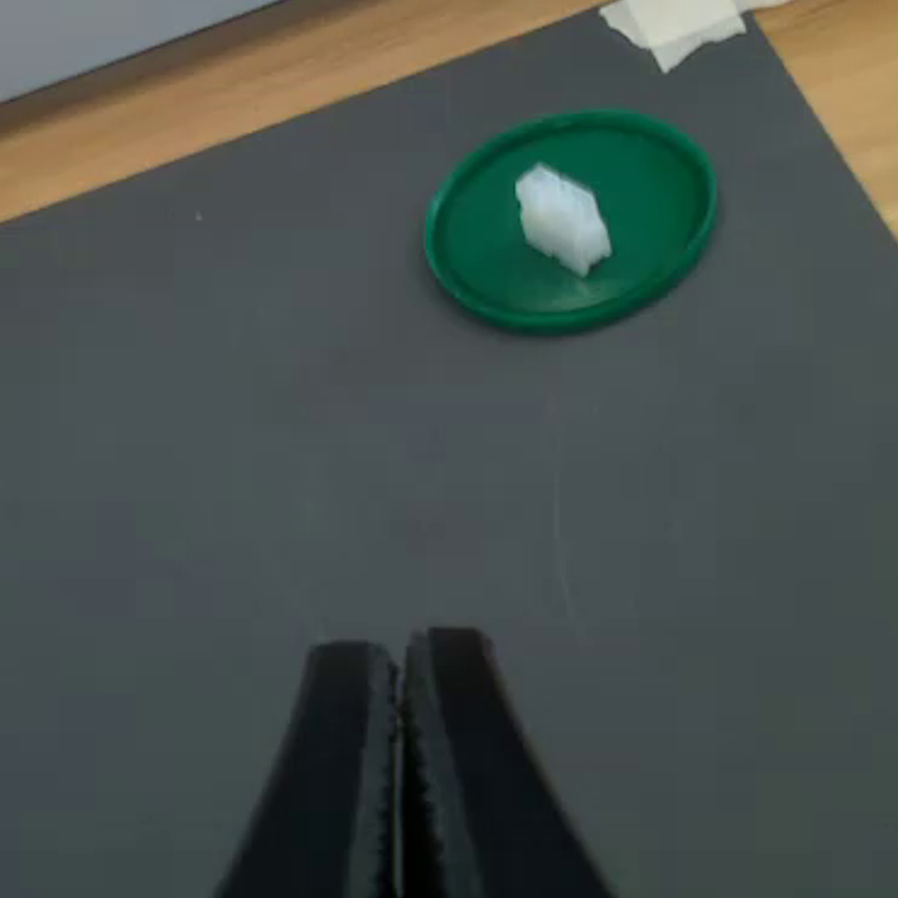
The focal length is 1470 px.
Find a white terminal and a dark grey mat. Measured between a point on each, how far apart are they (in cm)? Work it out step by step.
White terminal: pixel (560, 219), depth ≈ 43.0 cm
Dark grey mat: pixel (39, 540), depth ≈ 43.4 cm
Difference across the image ≈ 18.0 cm
Depth difference = 43.4 - 43.0 = 0.4 cm
Straight-line distance = sqrt(difference across the image^2 + depth difference^2) = sqrt(18.0^2 + 0.4^2) = 18.0 cm
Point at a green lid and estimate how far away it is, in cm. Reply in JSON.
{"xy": [657, 226], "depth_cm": 43.5}
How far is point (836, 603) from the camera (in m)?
0.346
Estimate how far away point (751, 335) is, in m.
0.402
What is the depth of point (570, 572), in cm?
37.3
